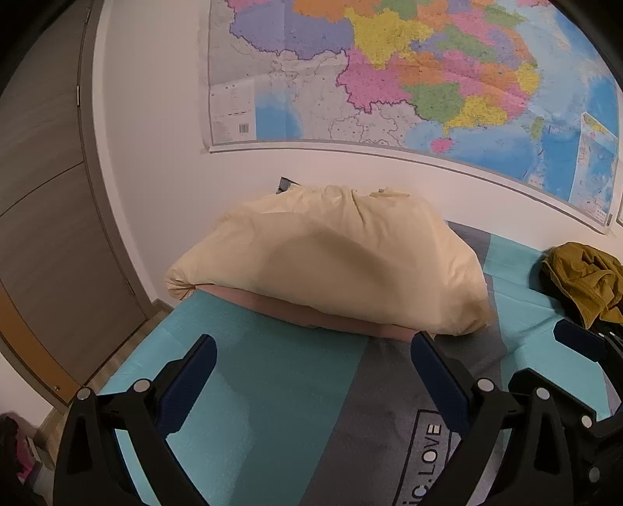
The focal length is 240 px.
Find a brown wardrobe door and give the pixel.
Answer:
(46, 194)

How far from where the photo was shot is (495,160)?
11.00 inches

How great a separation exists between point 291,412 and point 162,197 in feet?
2.545

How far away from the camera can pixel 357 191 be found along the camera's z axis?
1.383 ft

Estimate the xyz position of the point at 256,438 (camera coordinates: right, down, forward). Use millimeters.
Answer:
(-45, 140, 156)

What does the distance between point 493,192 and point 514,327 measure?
22.6 cm

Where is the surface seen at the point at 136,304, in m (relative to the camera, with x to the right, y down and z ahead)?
(-0.962, 0.209, 1.050)

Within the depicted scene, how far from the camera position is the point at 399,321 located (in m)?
0.222

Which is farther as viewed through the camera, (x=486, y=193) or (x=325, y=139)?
(x=325, y=139)

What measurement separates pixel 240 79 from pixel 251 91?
1.76 inches

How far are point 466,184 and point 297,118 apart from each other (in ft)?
1.057

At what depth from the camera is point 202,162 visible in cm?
52.7

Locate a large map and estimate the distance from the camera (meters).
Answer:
[389,77], 0.284 meters

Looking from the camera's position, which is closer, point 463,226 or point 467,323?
point 467,323

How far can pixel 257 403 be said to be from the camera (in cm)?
18.4

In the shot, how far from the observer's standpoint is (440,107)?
0.278 metres

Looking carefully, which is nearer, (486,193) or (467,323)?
(467,323)

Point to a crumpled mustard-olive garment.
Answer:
[584, 280]

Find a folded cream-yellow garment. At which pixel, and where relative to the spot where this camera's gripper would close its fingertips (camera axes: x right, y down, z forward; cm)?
[328, 261], offset (1.7, -3.9, 11.7)

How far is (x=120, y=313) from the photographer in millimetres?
967

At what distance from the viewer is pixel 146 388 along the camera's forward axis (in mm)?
58
